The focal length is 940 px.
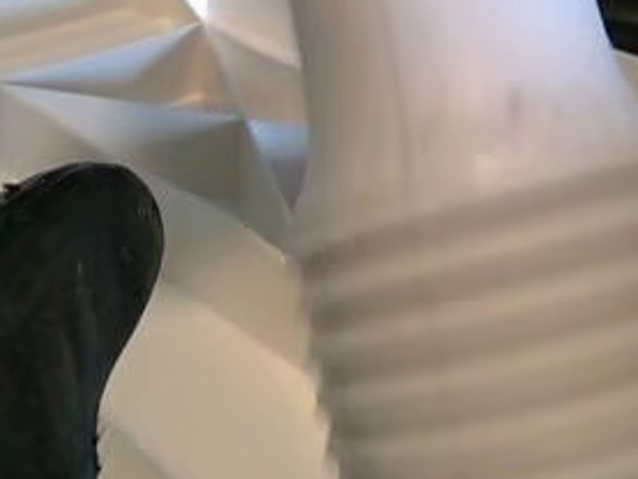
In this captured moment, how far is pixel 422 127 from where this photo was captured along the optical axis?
93 mm

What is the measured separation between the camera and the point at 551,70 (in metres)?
0.09

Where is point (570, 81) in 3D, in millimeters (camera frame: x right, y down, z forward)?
(26, -16, 93)

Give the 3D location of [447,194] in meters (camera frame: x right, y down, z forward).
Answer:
(0.013, -0.005, 0.093)

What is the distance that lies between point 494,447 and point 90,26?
1.613 ft

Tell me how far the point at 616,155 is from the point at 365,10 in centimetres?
3.0

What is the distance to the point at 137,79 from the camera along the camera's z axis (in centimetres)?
45.2

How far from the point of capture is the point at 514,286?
3.33 inches

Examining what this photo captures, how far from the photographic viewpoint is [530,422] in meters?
0.09

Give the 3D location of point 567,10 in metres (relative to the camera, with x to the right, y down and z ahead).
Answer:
(0.026, -0.024, 0.094)

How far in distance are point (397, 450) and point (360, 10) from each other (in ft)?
0.15

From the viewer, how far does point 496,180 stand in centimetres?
8.9

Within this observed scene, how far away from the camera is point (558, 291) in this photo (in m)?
0.09

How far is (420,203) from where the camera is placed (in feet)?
0.31

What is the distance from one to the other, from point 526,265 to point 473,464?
0.81 inches

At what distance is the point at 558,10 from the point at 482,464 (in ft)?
0.15

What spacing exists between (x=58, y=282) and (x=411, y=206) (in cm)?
3.5

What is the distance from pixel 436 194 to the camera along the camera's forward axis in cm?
9.3
